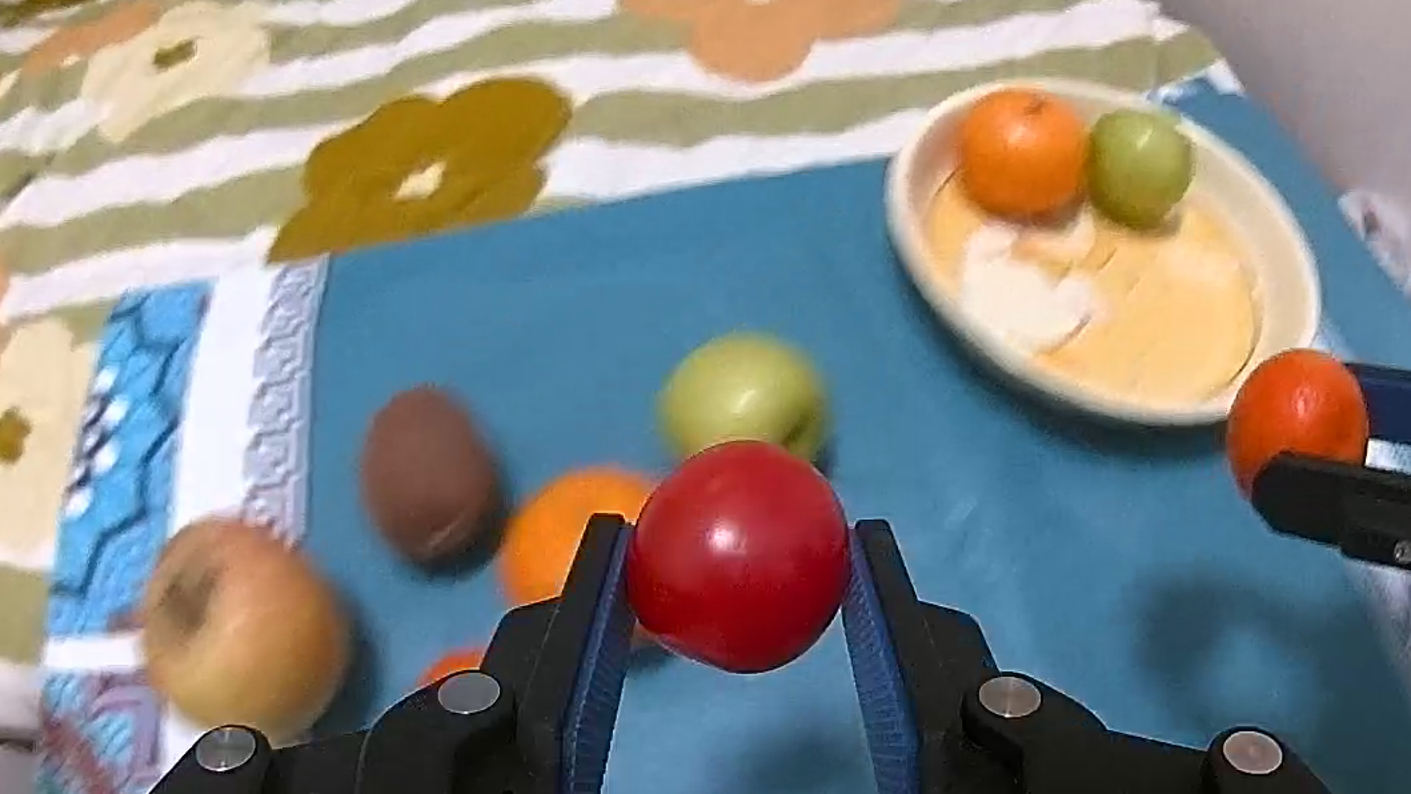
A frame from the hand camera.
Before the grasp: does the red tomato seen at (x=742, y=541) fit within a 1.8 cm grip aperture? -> nope
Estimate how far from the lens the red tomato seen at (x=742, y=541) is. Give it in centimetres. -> 10.4 cm
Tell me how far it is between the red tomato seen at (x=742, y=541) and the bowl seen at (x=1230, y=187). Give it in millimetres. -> 363 mm
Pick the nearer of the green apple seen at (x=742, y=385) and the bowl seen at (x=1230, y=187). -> the green apple
